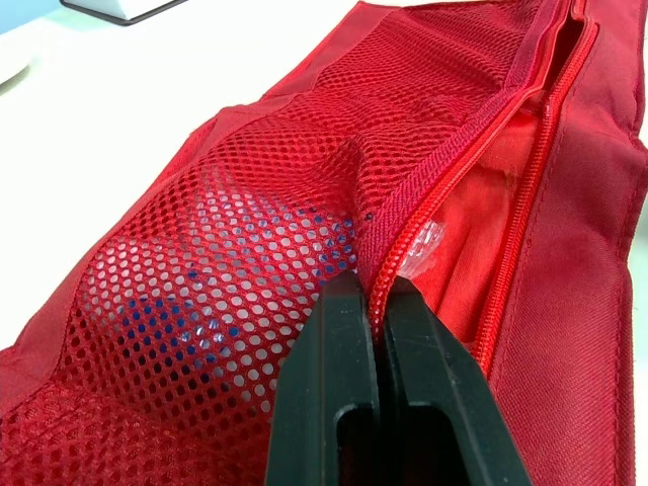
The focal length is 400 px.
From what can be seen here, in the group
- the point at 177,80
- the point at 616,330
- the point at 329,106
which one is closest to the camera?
the point at 616,330

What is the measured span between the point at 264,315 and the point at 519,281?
0.077 meters

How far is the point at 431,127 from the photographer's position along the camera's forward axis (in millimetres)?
123

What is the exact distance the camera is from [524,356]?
0.351ft

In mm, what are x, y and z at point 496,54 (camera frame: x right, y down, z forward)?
(68, -74, 155)

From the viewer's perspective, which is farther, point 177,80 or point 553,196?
point 177,80

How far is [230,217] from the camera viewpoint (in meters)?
0.119

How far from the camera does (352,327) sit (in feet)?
0.215

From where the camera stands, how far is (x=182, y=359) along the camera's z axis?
0.096 m

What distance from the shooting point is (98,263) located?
119 millimetres

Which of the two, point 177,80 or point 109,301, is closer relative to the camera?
point 109,301

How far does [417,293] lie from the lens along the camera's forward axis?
7.4 cm

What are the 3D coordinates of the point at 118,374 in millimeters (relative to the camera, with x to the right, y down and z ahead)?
(-53, 34, 101)

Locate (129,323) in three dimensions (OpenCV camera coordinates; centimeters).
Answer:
(-5.1, 2.1, 10.2)

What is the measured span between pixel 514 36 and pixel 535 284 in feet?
0.348

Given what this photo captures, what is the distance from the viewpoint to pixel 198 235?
115 mm

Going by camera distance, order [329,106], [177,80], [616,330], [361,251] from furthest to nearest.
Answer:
1. [177,80]
2. [329,106]
3. [616,330]
4. [361,251]

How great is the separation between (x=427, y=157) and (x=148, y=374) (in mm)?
90

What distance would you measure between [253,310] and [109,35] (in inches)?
18.82

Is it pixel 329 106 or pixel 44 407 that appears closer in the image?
pixel 44 407

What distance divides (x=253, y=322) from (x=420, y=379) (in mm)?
46

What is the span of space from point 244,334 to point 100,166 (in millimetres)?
229

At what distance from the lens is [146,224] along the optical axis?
126 millimetres
